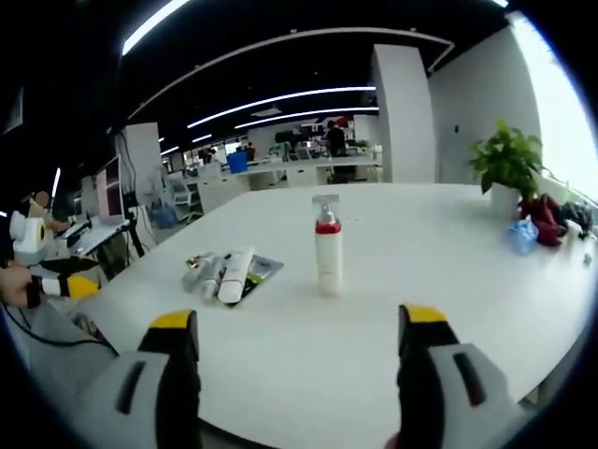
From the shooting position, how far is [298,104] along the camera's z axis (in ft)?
16.118

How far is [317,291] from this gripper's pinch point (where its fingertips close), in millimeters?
217

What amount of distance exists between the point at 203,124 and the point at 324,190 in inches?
218.68

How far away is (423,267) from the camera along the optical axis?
333 millimetres

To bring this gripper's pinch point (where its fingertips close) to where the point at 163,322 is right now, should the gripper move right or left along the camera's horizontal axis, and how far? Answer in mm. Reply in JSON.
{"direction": "left", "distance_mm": 82}

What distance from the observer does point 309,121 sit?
496.2cm

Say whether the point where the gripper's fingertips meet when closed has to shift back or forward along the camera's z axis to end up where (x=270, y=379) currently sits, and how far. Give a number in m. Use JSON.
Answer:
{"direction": "forward", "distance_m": 0.053}

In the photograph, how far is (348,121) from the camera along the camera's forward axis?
16.328ft

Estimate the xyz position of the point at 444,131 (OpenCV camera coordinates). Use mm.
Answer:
(2417, -1508, 2278)

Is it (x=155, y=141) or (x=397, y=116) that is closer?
(x=397, y=116)

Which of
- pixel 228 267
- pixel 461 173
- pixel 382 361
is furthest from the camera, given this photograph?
pixel 461 173

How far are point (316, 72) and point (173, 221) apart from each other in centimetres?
408.5

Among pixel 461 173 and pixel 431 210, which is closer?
pixel 431 210

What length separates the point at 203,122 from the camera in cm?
470.8

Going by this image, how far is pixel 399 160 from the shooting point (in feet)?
7.601

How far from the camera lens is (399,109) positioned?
2014 mm

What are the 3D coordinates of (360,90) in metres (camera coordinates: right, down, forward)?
(1.647, -3.485, 4.086)

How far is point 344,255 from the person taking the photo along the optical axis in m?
0.427

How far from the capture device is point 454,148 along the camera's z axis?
2.091 meters

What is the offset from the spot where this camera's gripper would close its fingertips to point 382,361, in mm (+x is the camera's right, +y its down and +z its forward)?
(94, 116, 53)

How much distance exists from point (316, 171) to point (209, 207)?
1.790 m

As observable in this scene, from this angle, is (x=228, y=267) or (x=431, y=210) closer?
(x=228, y=267)

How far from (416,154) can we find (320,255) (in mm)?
2688

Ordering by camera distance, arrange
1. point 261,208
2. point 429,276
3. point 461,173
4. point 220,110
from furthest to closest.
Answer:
point 220,110, point 461,173, point 261,208, point 429,276

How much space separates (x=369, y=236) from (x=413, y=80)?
268.5 cm

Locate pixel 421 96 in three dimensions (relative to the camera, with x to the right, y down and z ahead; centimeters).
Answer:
(167.4, -169.8, 182.1)

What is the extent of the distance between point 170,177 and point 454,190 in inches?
159.08
